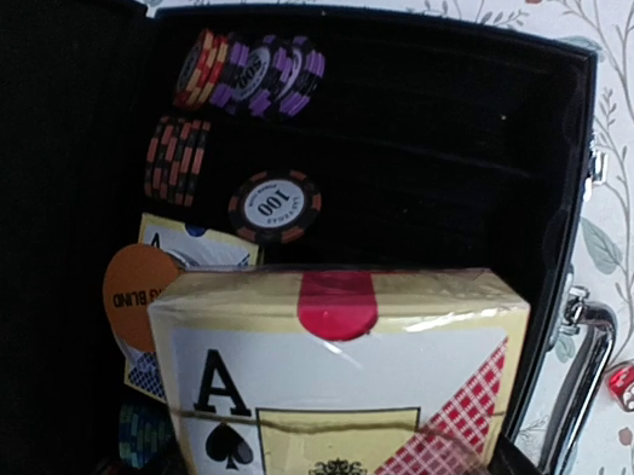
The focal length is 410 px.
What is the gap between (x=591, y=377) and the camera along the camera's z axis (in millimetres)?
145

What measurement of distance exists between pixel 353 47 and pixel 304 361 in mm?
141

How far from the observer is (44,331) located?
0.588 feet

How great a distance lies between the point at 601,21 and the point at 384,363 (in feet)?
0.65

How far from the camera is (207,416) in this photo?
0.225ft

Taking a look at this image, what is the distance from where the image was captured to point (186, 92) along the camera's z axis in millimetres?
168

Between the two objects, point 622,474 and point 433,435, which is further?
point 622,474

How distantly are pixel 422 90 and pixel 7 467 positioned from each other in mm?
289

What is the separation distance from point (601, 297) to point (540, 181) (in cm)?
6.6

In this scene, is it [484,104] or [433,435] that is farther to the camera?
[484,104]

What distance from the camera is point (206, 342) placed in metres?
0.07

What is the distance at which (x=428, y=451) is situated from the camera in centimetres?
6.8

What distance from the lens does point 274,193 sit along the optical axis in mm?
175

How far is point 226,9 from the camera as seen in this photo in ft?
0.55

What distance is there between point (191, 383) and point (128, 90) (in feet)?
0.54

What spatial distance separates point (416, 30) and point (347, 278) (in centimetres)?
11.9

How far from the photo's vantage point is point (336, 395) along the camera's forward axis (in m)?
0.07

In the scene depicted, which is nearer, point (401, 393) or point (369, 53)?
point (401, 393)

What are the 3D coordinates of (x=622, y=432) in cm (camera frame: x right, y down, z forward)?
(14.6, 9.5, 14.5)

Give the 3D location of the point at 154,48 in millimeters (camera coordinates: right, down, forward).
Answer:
(-81, -93, 179)

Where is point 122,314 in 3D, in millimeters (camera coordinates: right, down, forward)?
(-89, 35, 173)
